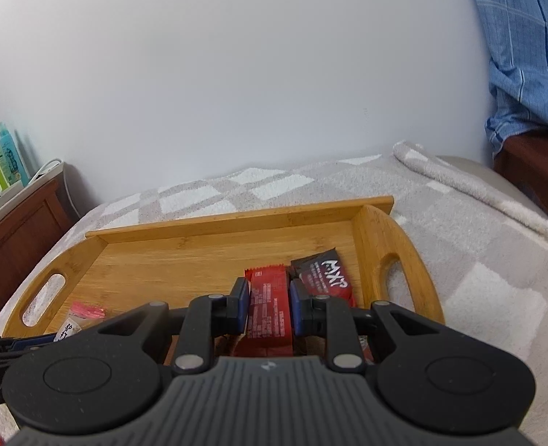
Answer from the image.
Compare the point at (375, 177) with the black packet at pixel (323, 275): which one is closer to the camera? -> The black packet at pixel (323, 275) is in front.
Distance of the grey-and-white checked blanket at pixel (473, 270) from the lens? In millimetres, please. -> Roughly 174 mm.
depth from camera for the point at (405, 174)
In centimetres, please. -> Roughly 34.6 cm from the viewpoint.
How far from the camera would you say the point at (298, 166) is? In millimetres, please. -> 504 mm or so.
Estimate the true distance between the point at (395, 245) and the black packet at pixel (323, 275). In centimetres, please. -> Best guess: 5.2 cm.
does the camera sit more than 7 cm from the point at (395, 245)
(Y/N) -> Y.
